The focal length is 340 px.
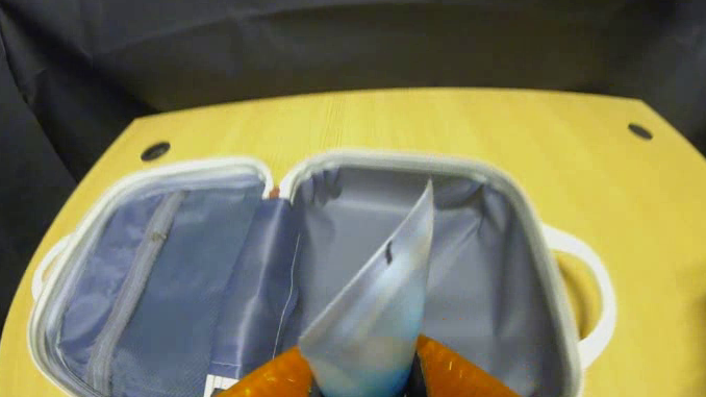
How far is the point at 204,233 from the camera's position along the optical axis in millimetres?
253

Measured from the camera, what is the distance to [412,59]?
1.514 feet

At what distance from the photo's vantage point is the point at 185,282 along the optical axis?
21.8 centimetres

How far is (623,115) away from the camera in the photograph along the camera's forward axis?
442mm

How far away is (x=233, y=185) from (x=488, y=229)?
0.235 m

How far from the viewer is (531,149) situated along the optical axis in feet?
1.260

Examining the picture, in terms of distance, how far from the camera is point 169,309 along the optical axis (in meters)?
0.200

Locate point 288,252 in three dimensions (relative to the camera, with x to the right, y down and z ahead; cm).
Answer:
(-4.7, 4.4, 23.3)

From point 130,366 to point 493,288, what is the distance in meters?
0.280

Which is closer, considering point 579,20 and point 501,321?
point 501,321

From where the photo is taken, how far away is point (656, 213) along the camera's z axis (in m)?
0.280

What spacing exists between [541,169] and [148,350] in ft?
1.462

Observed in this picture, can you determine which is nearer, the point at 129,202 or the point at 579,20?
the point at 129,202

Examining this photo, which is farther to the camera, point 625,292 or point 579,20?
point 579,20

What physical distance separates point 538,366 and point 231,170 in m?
0.303

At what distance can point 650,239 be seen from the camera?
0.839 feet

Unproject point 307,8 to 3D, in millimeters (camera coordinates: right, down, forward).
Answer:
(-70, -308, 399)
